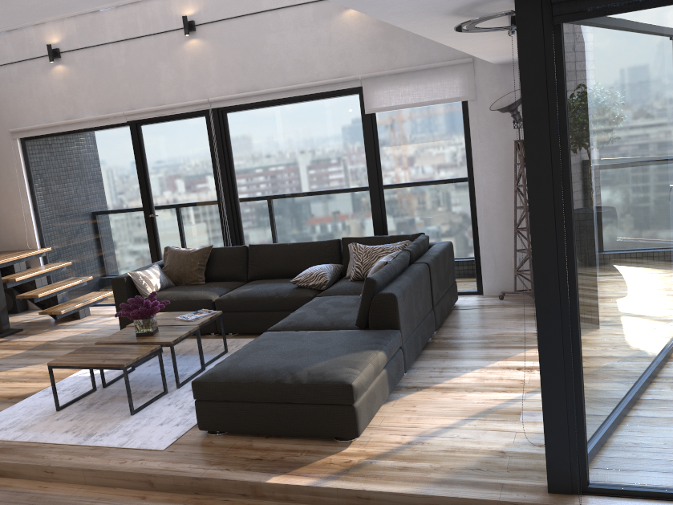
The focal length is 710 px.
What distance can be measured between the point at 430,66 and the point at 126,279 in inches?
133

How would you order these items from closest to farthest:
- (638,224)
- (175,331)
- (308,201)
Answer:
1. (638,224)
2. (175,331)
3. (308,201)

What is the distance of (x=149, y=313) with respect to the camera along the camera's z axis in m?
5.14

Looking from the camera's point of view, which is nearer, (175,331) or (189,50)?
(175,331)

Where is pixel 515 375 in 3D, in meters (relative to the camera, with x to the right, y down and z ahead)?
(1.14, 0.78, 4.55)

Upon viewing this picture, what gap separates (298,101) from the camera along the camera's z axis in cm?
699

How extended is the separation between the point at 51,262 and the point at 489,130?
210 inches

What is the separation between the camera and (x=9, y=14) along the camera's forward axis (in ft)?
8.77

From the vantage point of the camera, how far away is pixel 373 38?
6562 mm

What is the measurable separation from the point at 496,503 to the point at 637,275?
1.14 meters

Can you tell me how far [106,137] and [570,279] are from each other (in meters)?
6.19

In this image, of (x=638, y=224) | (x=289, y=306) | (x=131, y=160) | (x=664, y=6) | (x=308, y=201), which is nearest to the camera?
(x=664, y=6)

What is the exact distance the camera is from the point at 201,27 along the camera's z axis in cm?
712

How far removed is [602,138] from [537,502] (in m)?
1.53

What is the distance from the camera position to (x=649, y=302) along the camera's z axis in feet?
9.34

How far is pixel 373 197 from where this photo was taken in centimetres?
690

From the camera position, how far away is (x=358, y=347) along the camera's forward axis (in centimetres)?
426

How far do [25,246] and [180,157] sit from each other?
2.42m

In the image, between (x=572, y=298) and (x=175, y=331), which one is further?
(x=175, y=331)

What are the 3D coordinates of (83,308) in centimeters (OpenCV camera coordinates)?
(-278, 62, 774)

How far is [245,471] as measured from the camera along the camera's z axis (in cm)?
361

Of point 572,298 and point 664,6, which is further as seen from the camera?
point 572,298

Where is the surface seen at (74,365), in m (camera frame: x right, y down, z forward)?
(-1.75, 0.75, 4.67)
